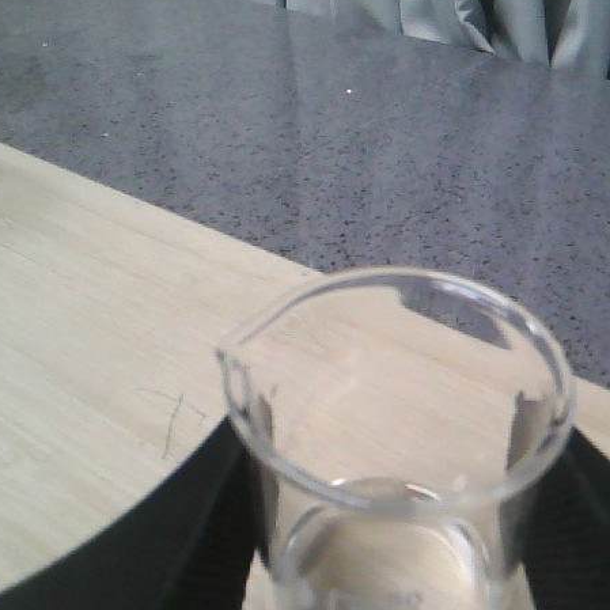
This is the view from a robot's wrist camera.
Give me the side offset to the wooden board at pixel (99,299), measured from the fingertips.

Left by 88 mm

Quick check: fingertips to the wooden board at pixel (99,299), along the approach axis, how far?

Approx. 86 mm

